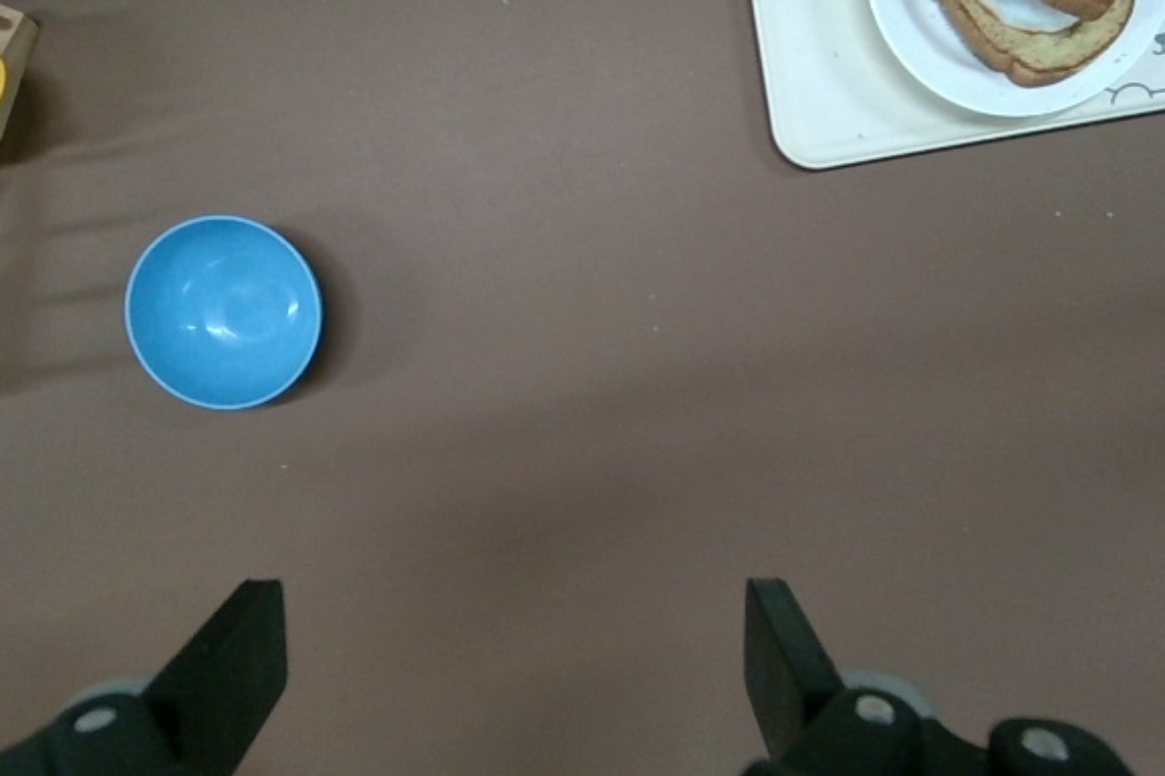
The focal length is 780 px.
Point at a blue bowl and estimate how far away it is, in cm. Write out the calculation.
Location: (224, 313)
Endpoints: (125, 313), (323, 313)
Span in the image = 323 - 125 = 198 px
Physical span ≈ 13.5 cm
Distance from the camera = focal length * physical span / span in the image = 780 * 13.5 / 198 = 53.2 cm
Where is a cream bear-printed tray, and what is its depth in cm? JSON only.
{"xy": [823, 89], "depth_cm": 58.1}
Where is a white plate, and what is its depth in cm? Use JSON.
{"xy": [895, 9], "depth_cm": 56.5}
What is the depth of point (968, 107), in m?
0.56
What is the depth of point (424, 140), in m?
0.58
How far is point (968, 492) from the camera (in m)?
0.60
